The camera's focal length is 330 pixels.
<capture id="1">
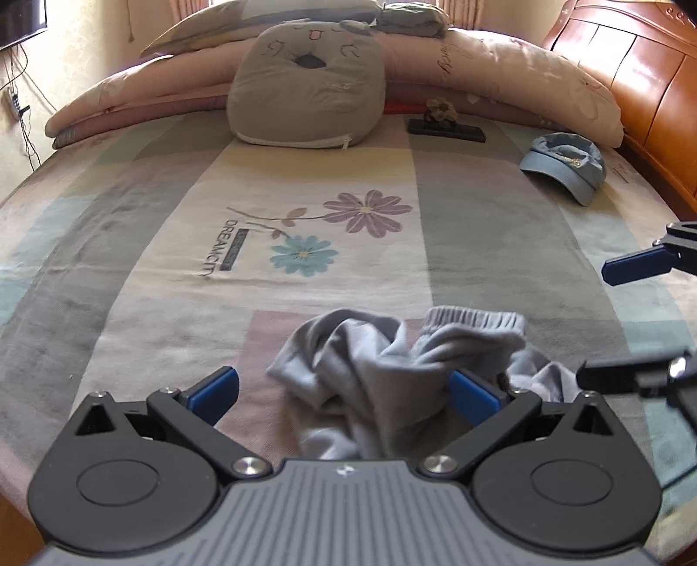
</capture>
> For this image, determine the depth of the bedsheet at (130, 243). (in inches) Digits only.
14.5
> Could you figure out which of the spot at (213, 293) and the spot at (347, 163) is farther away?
spot at (347, 163)
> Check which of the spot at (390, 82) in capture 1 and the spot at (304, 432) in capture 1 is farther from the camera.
spot at (390, 82) in capture 1
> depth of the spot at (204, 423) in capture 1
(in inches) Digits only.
3.0
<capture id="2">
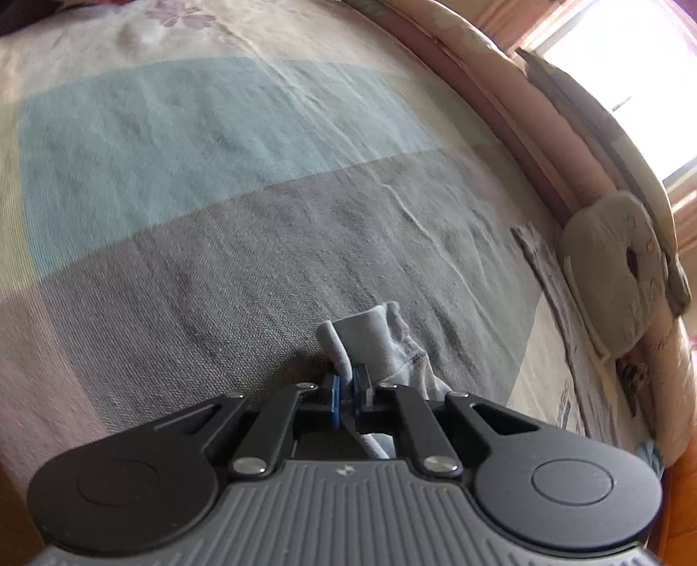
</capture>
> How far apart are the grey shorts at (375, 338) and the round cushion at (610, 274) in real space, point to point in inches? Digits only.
21.8
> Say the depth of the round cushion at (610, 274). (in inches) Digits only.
17.7
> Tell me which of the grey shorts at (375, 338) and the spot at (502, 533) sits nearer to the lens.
spot at (502, 533)
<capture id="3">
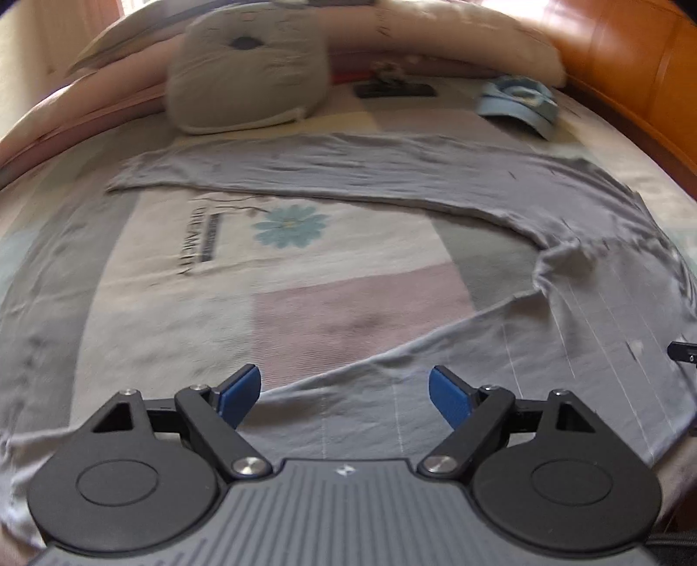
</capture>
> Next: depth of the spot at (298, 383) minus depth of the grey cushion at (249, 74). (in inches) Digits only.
-9.2
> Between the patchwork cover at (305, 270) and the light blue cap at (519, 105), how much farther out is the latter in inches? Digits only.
7.2
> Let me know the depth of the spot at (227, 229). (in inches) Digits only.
12.3
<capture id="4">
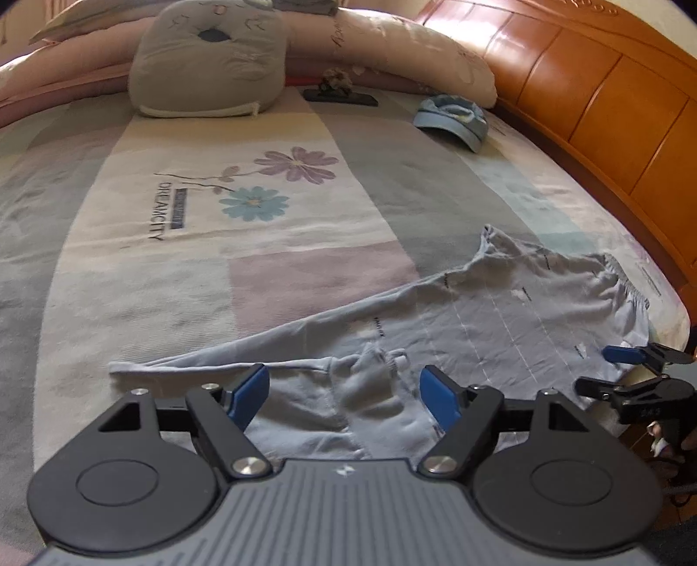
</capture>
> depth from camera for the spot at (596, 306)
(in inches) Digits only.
13.3
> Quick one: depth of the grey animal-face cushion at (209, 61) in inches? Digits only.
16.8
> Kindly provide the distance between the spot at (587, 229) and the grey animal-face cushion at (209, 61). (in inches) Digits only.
30.1
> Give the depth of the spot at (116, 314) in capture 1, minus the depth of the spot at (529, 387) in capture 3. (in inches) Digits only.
3.9
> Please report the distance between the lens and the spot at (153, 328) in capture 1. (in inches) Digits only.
11.2
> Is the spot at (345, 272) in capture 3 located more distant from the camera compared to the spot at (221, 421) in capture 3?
Yes.
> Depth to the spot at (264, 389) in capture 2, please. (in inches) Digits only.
5.7
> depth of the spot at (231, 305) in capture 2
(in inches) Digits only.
6.0
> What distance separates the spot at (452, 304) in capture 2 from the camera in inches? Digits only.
9.7
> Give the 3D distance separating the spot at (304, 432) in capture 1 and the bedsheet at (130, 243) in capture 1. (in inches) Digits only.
13.6
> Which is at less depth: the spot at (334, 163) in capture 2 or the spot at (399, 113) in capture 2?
spot at (334, 163) in capture 2
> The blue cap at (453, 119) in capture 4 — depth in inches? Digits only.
23.0
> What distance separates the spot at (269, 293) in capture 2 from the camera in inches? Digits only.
6.6
